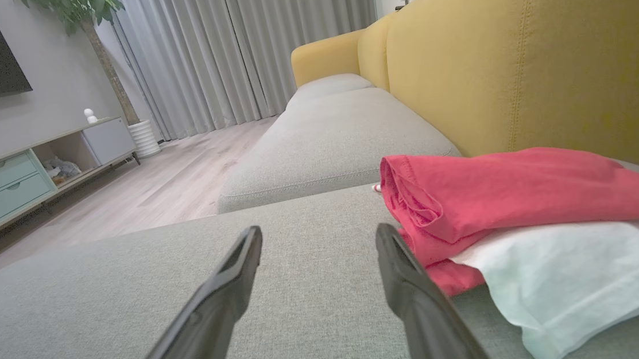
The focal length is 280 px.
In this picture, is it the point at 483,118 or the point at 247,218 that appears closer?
the point at 247,218

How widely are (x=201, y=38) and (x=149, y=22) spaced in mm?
609

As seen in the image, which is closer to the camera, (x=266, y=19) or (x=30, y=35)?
(x=30, y=35)

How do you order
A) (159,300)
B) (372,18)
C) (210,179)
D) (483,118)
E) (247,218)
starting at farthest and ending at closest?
(372,18), (210,179), (483,118), (247,218), (159,300)

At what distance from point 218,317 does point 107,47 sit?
13.783 ft

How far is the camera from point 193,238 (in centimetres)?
36.9

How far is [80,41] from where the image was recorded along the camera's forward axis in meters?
2.856

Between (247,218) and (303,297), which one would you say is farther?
(247,218)

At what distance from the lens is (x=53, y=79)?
2443mm

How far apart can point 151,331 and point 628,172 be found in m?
0.416

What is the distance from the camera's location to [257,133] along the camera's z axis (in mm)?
2861

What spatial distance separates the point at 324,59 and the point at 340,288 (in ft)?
8.812

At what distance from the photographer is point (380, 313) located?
195 millimetres

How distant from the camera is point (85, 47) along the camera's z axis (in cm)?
290.2

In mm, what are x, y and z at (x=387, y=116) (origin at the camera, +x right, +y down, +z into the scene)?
(195, -179, 834)

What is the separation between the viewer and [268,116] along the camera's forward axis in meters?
3.668

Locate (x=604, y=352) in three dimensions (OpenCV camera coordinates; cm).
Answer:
(16.2, 9.7, 14.4)

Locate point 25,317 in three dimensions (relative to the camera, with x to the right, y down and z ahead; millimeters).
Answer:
(-329, 152, 281)

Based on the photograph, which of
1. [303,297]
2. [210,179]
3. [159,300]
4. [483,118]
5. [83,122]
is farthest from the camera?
[83,122]

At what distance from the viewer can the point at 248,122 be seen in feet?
12.108

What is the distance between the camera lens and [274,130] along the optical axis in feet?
3.304

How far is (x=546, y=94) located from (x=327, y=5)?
3274 mm

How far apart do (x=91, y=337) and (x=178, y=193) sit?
166.3 centimetres
